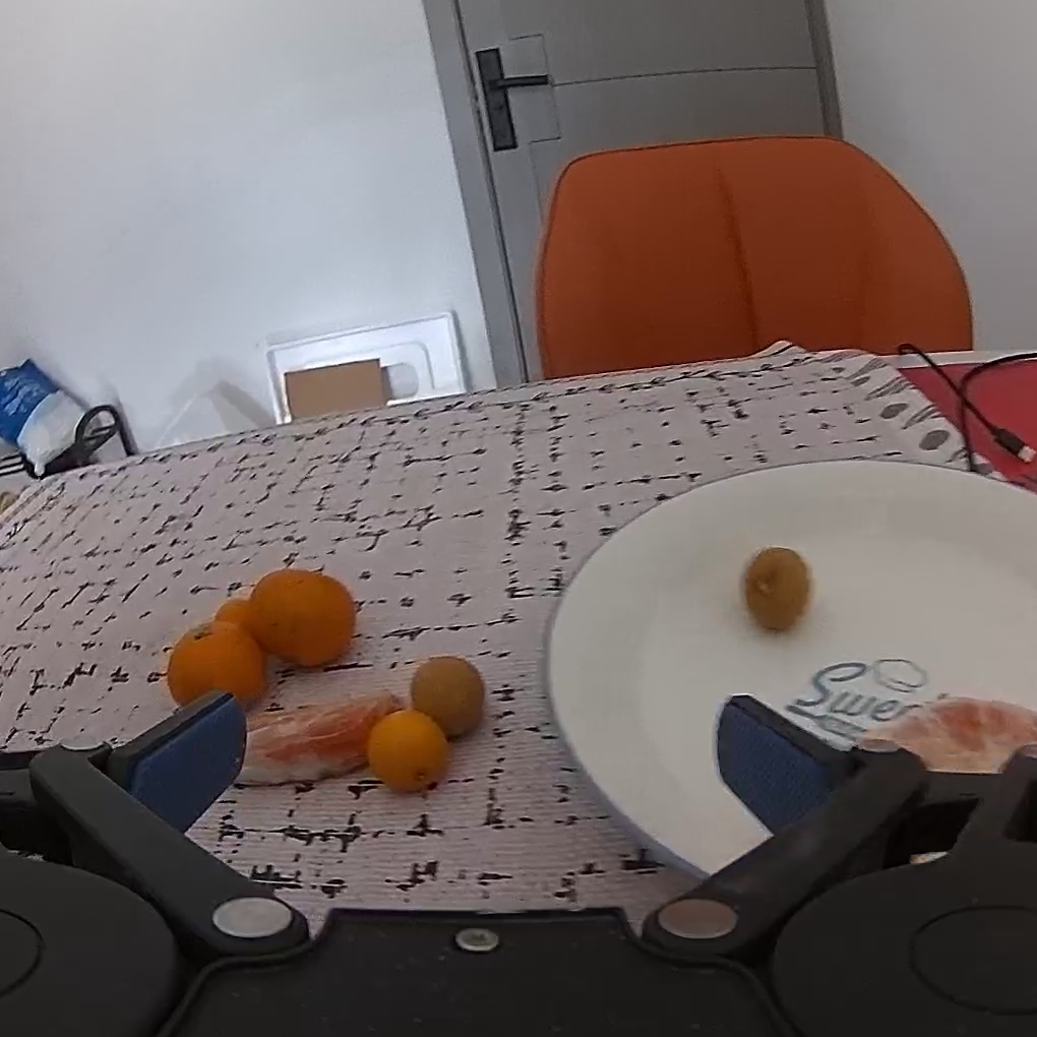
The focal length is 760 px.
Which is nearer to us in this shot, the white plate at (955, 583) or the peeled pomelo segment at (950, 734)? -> I'd say the peeled pomelo segment.
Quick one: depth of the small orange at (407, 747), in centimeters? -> It's roughly 22.0cm from the lens.
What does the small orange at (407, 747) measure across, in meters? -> About 0.025m.
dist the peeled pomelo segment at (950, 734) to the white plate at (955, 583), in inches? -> That's roughly 3.5in.
